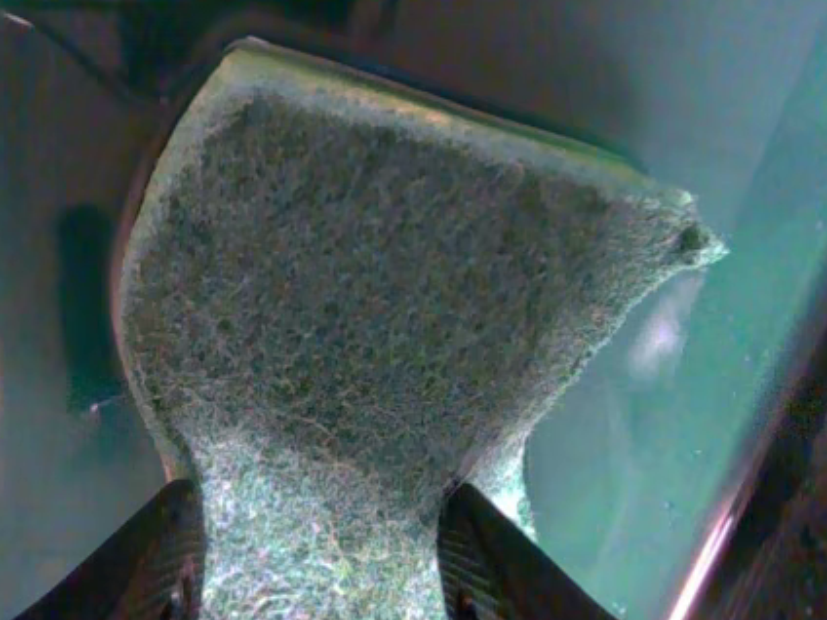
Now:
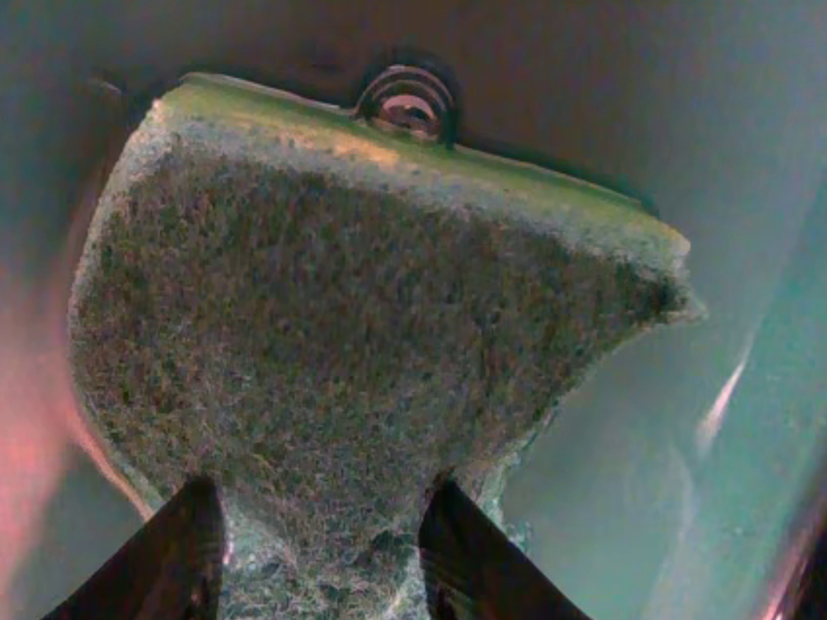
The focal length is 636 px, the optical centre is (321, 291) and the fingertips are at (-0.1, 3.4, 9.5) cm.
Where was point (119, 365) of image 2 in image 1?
[174, 325]
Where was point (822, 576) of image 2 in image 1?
[755, 509]
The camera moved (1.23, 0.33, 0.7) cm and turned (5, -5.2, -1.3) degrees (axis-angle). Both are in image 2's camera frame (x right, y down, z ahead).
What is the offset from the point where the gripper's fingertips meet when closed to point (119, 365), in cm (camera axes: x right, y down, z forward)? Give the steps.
Match in image 1: (174, 325)
Lens distortion: small
Without the rotation = (174, 325) rotated by (-5, 5.2, 1.3) degrees = (231, 377)
Shift in x = 231 − 119 = 112 px
Pixels from centre = 231 − 321 = -90 px
Depth = (focal length × move right − pixels from centre × move ahead) ÷ shift = (636 × 1.23 − (-90) × 0.7) ÷ 112 = (782.28 − (-63)) ÷ 112 = 845.28 ÷ 112 = 7.5 cm
Right of the camera = (x − centre x) × depth ÷ focal length = (119 − 321) × 7.5 ÷ 636 = -2.4 cm
Down from the camera = (y − centre y) × depth ÷ focal length = (365 − 291) × 7.5 ÷ 636 = 0.9 cm
From the fingertips = (right, down, depth) − fingertips = (-2.4, 0.9, 7.5) − (-0.1, 3.4, 9.5) = (-2.3, -2.5, -2.0) cm
Between the fingers? no
